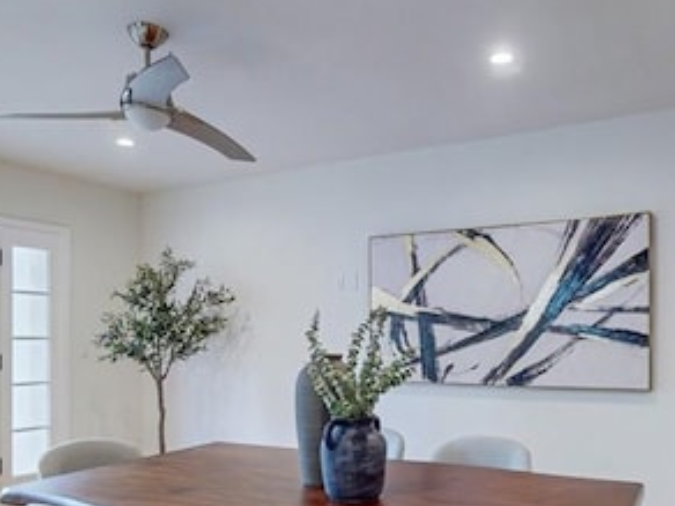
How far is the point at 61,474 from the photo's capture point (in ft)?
8.68

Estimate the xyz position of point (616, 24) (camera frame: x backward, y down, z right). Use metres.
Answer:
(-2.42, -0.89, 1.10)

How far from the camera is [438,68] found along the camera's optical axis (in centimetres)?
291

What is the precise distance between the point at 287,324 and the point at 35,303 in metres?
1.90

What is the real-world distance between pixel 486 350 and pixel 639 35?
1.90 meters

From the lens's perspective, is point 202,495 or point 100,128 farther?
point 100,128

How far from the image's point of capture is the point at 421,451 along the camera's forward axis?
12.9 feet

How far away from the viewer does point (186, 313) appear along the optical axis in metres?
4.82

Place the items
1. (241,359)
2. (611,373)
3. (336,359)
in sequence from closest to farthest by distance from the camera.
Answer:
(336,359) → (611,373) → (241,359)

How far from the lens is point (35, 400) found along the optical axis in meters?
4.95

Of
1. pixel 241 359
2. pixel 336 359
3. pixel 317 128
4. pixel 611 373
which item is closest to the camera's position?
pixel 336 359

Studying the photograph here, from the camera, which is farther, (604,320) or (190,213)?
(190,213)

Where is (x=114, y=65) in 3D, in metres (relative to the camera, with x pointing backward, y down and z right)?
(-3.07, -0.81, -0.96)

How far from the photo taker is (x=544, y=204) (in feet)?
11.9

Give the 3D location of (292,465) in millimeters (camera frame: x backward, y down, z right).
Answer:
(-2462, 848, -169)

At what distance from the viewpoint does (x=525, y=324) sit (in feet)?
11.6

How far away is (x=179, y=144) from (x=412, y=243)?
1.59 meters

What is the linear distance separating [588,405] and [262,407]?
243 centimetres

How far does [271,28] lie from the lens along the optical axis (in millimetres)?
2642

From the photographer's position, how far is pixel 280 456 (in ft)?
8.74

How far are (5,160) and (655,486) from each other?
4.72m

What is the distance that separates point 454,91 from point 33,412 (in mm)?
3864

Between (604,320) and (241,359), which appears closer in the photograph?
(604,320)
